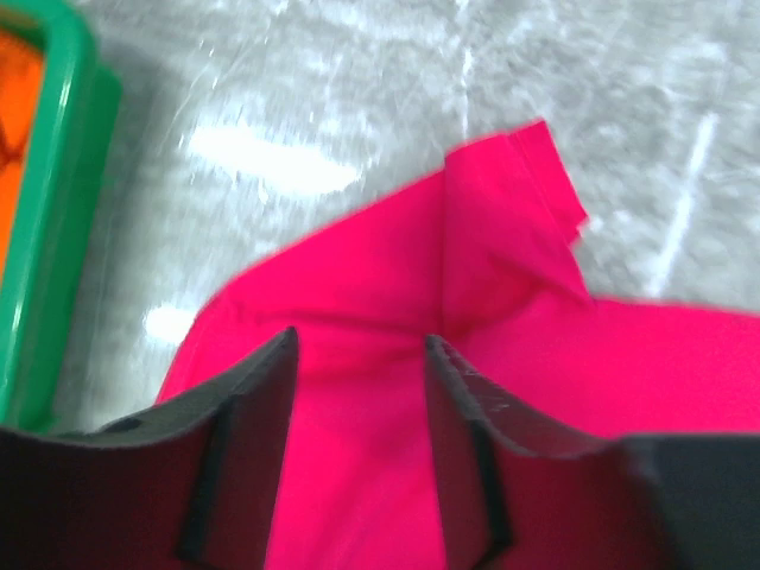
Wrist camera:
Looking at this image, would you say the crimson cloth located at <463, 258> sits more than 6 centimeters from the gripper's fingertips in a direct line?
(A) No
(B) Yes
(B) Yes
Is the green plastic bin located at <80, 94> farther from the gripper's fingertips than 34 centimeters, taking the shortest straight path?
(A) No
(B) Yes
(A) No
